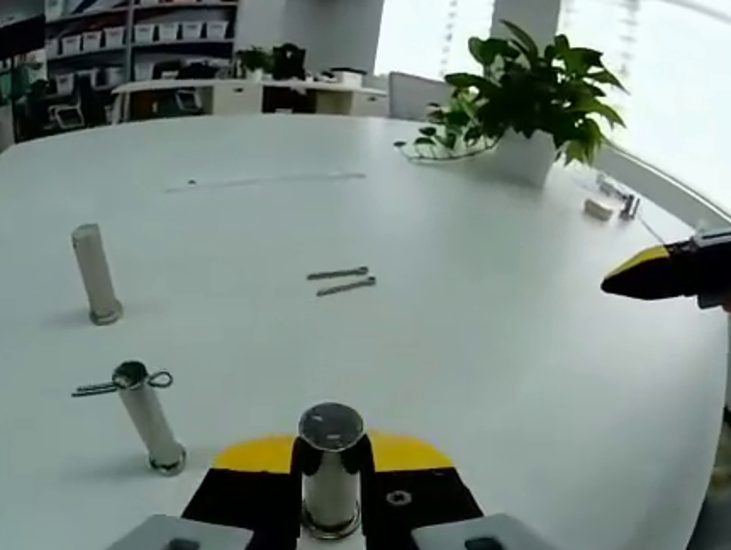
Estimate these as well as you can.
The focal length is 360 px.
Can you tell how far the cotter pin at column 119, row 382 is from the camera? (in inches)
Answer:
Estimated at 3.7 inches.
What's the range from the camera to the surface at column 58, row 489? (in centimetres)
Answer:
9.4 centimetres or so.
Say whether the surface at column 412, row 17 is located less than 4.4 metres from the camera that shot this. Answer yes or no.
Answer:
yes
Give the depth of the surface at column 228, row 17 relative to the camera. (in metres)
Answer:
Close to 3.819 metres.
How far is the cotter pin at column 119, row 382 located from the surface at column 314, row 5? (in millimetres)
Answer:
My estimate is 5958 millimetres.
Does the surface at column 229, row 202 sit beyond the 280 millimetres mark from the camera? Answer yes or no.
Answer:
yes
